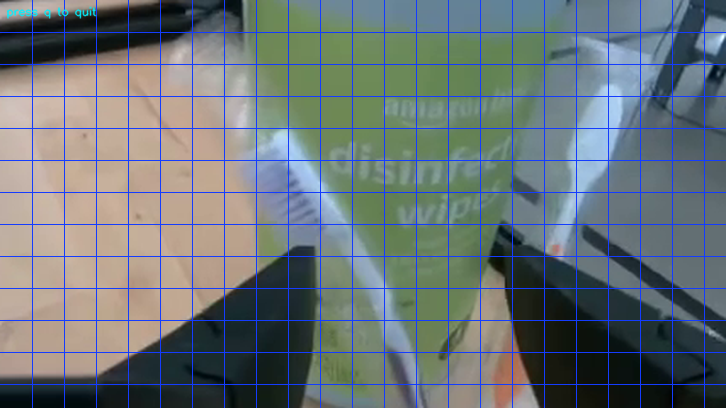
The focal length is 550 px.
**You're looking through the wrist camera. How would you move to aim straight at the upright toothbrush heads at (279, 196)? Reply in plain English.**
Getting the TCP in line with the upright toothbrush heads at (279, 196) takes 3.0 centimeters to the left and 0.2 centimeters up.

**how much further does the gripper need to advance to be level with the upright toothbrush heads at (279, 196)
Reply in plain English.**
Measured along the approach axis, the fingertips are short of the upright toothbrush heads at (279, 196) by 3.1 centimeters.

